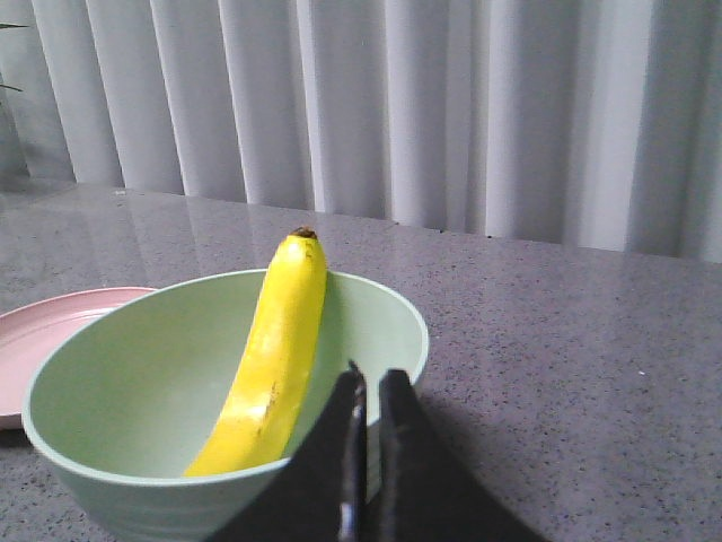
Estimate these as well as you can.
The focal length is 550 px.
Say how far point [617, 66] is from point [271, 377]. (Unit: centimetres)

The actual distance between point [617, 66] and point [271, 377] is close to 49.0 centimetres.

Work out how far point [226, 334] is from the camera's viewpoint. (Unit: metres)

The camera sees point [226, 334] at a depth of 0.369 metres.

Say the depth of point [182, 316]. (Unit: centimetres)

Point [182, 316] has a depth from the camera of 35.6 centimetres.

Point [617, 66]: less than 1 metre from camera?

yes

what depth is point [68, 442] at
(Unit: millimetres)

The depth of point [68, 442] is 261 millimetres.

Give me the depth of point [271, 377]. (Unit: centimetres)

The distance between the lens and point [271, 377] is 30.5 centimetres.

